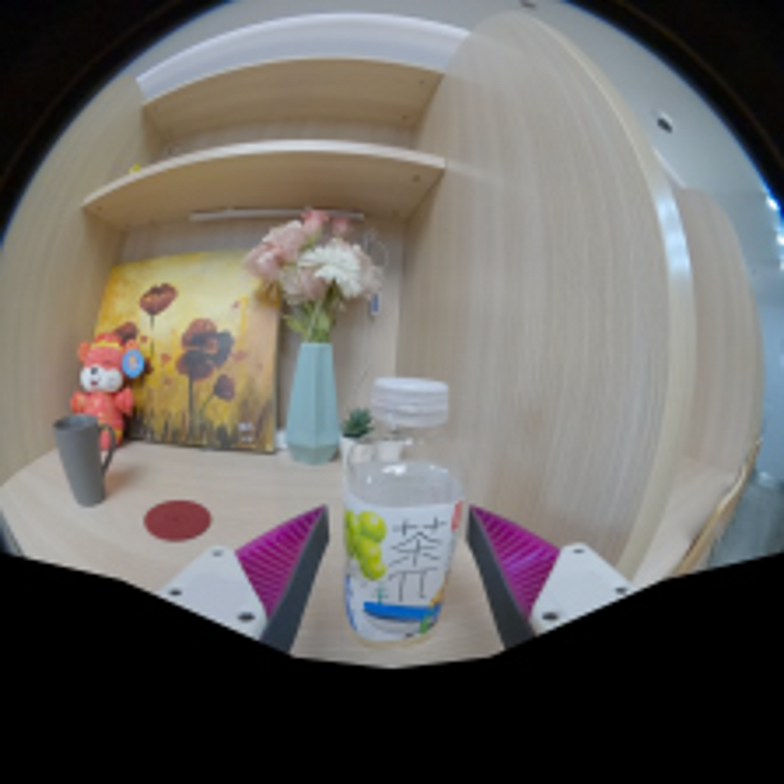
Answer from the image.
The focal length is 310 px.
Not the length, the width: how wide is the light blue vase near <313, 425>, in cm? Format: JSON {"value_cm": 6.8}
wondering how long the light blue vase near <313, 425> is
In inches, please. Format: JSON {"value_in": 7.7}
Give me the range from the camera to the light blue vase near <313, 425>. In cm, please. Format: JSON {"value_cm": 47.0}
